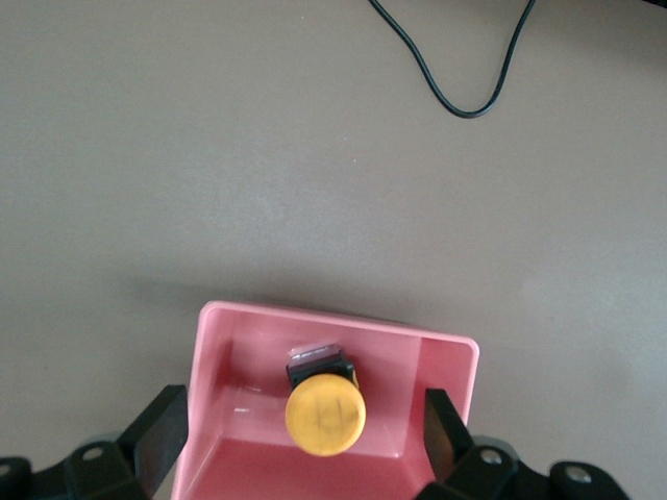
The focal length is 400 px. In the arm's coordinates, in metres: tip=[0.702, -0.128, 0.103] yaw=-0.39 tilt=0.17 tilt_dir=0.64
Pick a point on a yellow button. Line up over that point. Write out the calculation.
Yellow button: at (325, 411)
Going straight down, the gripper lands at: (307, 375)
Offset right in the image ≈ 0.008 m
Offset up in the image ≈ -0.016 m
Image right, in the arm's axes = (cos(yaw), sin(yaw)) = (cos(-0.39), sin(-0.39)) = (0.925, -0.380)
Image up, in the arm's axes = (-sin(yaw), cos(yaw)) = (0.380, 0.925)
Move = offset right × image right + offset up × image up = 0.008 × (0.925, -0.380) + (-0.016) × (0.380, 0.925) = (0.001, -0.018) m
New position = tip + move = (0.702, -0.128) + (0.001, -0.018) = (0.703, -0.146) m
Length of the move = √(0.001² + (-0.018)²) = 0.018 m
Lined up before moving (within 0.02 m)? 0.018 < 0.02, so yes
